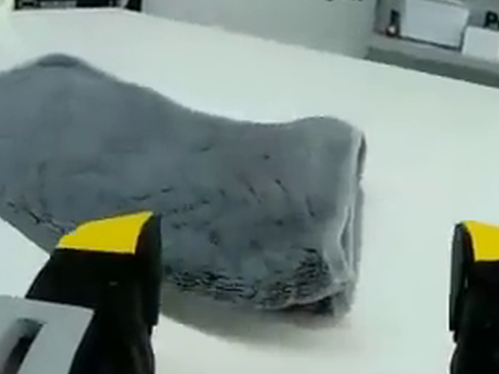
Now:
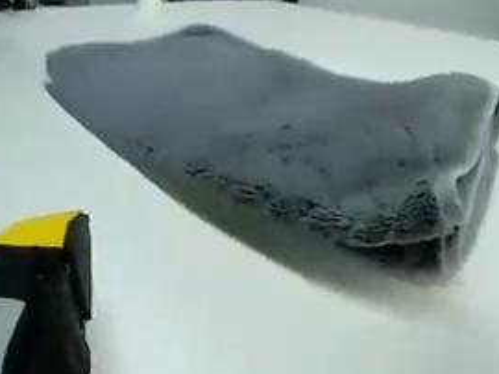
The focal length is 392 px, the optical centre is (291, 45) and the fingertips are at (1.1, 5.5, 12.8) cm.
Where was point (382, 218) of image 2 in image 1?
[280, 285]
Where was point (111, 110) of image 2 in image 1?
out of view
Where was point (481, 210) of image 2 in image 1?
[357, 253]
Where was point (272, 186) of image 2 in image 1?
[172, 258]
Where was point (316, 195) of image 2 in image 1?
[216, 266]
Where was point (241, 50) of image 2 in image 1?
[100, 85]
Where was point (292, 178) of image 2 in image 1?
[188, 248]
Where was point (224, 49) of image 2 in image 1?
[83, 83]
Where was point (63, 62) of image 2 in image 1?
out of view
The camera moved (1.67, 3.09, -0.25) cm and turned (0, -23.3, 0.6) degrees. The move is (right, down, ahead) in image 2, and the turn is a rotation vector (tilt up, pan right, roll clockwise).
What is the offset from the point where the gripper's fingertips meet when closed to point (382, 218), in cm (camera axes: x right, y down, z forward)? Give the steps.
Match in image 1: (280, 285)
Lens distortion: too large to triangulate
Depth ≈ 12.7 cm
Right of the camera ≈ 3.2 cm
Down from the camera ≈ 6.1 cm
Offset = (right, down, depth) - fingertips = (3.2, 6.1, 12.7) - (1.1, 5.5, 12.8) = (2.1, 0.6, -0.1) cm
Is that point where the fingertips would close? maybe
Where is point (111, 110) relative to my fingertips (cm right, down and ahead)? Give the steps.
Match in image 1: out of view, so can't triangulate
Depth ≈ 23.6 cm
Right of the camera ≈ -11.8 cm
Down from the camera ≈ 4.2 cm
Offset = (right, down, depth) - fingertips = (-11.8, 4.2, 23.6) - (1.1, 5.5, 12.8) = (-12.9, -1.3, 10.8) cm
Is that point where the fingertips would close? no
